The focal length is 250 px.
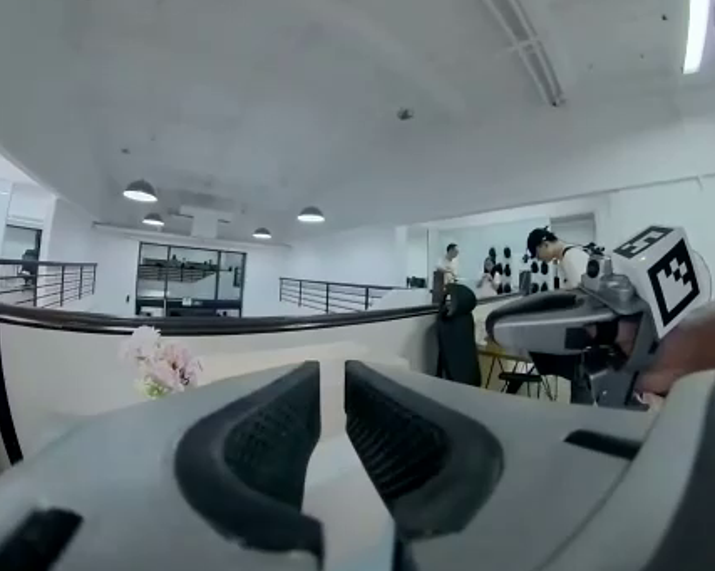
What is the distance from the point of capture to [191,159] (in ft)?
13.388

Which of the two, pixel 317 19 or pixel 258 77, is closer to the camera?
pixel 317 19

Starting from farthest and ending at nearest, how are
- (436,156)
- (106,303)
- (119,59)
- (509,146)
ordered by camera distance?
1. (106,303)
2. (436,156)
3. (509,146)
4. (119,59)

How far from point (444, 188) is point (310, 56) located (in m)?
2.791

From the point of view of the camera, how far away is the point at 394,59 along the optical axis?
217.2cm

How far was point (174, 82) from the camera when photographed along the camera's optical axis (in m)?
2.105

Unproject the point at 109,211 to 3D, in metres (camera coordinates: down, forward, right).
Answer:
(-1.627, 4.519, -6.364)

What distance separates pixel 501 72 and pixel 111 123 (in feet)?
19.233

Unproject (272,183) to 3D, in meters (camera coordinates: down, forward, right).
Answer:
(-2.445, 5.511, -2.058)

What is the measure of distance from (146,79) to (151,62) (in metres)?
0.330

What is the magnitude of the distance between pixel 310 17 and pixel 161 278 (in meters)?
7.471

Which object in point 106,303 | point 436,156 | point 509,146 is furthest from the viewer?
point 106,303

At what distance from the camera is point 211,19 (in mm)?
1385

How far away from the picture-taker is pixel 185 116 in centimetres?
280.4

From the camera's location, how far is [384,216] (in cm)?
483.4

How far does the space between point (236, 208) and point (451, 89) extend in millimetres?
6499

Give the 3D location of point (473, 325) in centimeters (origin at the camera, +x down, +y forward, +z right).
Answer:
(25.3, 148.3, 68.9)

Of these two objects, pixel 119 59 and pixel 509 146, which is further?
pixel 509 146

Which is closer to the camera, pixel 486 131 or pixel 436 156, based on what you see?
pixel 486 131

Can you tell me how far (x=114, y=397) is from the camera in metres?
0.485

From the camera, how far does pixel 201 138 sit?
3.451 meters

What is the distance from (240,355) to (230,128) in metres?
4.217

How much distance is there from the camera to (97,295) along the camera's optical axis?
4.871 m
